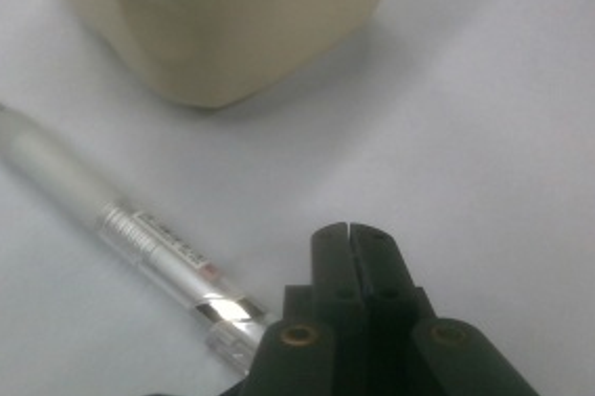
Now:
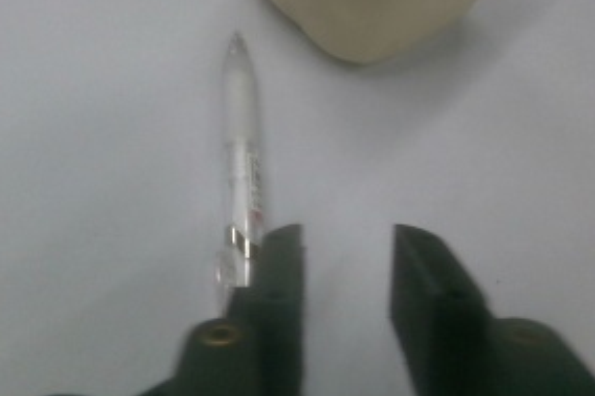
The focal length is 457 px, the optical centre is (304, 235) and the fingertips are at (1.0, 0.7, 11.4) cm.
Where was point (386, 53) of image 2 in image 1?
[248, 91]
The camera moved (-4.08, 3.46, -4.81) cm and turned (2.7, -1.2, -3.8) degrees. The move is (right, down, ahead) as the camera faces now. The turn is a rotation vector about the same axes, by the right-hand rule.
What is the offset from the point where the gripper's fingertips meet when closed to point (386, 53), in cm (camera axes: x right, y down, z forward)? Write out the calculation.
Same point in image 1: (248, 91)
Lens distortion: small
Without the rotation = (248, 91) rotated by (-2.7, 1.2, 3.8) degrees = (267, 112)
Shift in x = 267 - 386 = -119 px
Pixels from centre = 267 - 304 = -37 px
Depth = (focal length * move right - pixels from centre * move ahead) / shift = (457 * (-4.08) - (-37) * (-4.81)) / (-119) = (-1864.56 - 177.97) / (-119) = -2042.53 / (-119) = 17.2 cm
Right of the camera = (x - centre x) * depth / focal length = (386 - 304) * 17.2 / 457 = 3.1 cm
Down from the camera = (y - centre y) * depth / focal length = (53 - 235) * 17.2 / 457 = -6.8 cm
Offset = (right, down, depth) - fingertips = (3.1, -6.8, 17.2) - (1.0, 0.7, 11.4) = (2.1, -7.5, 5.8) cm
Would the fingertips close on that exact spot? no
